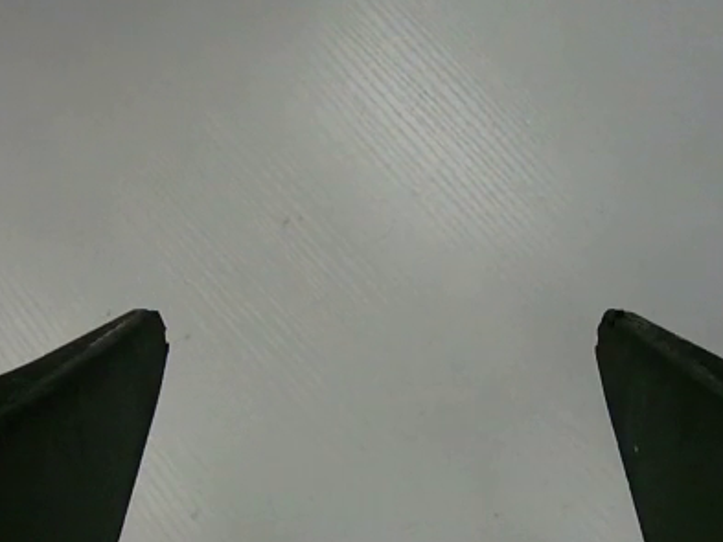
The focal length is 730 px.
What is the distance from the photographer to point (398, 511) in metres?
0.31

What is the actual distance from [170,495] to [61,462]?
230 mm

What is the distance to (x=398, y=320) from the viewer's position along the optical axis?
32.4 cm

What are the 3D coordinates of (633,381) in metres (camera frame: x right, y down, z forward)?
(0.048, 0.019, 0.128)

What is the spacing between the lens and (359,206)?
333mm

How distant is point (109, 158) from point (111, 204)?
0.076 feet

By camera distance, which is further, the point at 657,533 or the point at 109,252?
the point at 109,252

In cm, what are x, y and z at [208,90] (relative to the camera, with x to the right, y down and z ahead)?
(-7.4, -8.8, 34.9)

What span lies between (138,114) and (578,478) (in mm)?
261

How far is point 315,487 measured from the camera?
317 mm

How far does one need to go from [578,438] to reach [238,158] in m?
0.20

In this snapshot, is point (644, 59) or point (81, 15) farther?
point (81, 15)

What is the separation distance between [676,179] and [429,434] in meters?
0.16

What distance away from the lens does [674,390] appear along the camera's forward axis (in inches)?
4.31

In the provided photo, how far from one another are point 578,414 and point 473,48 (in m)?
0.17

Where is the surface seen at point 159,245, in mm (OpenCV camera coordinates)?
(-94, -12, 340)

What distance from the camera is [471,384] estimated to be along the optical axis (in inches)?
12.45

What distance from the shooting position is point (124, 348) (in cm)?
13.2

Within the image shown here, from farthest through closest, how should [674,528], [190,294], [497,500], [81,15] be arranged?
[81,15]
[190,294]
[497,500]
[674,528]

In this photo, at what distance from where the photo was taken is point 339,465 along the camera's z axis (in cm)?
31.8

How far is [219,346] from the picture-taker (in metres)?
0.33

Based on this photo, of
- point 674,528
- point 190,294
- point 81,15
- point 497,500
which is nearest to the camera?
point 674,528
